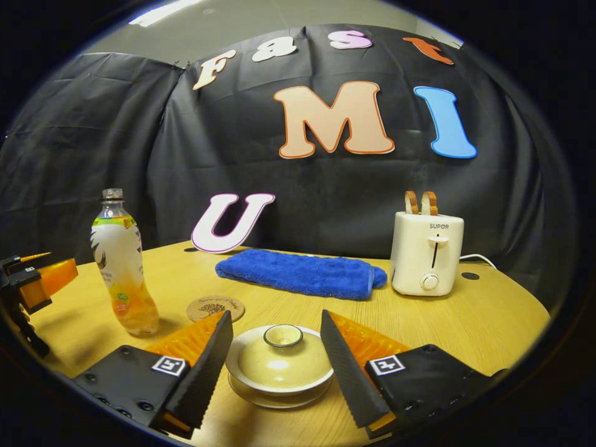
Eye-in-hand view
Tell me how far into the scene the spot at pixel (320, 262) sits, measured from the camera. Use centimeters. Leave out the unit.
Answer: 45.8
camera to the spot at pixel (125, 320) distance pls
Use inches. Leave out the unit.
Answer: 6.0
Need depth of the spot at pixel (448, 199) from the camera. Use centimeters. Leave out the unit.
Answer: 48.1
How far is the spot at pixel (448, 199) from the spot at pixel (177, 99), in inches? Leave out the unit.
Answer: 53.9
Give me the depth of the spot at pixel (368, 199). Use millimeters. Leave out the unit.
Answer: 602
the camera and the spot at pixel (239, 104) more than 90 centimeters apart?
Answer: no
